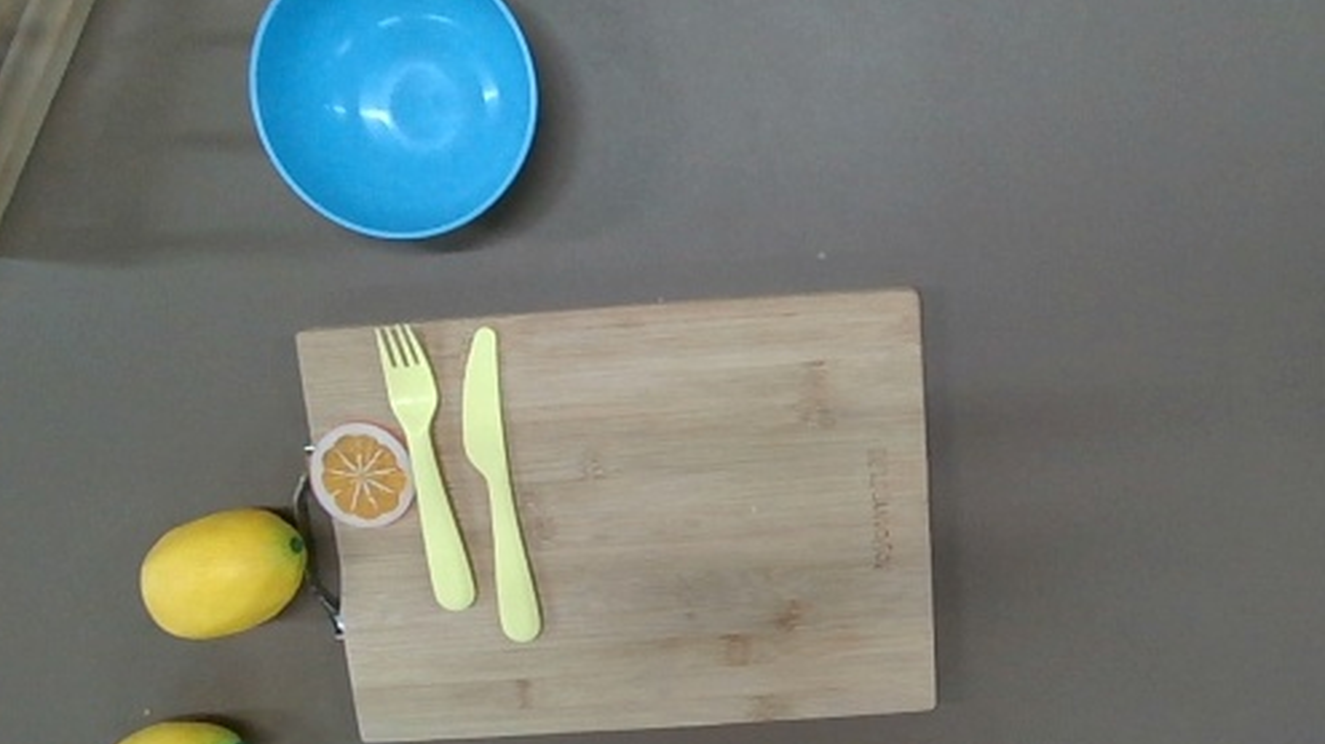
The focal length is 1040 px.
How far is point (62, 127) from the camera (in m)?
0.54
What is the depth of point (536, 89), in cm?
48.3
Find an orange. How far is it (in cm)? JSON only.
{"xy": [360, 464], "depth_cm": 55.1}
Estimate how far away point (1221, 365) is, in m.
0.56
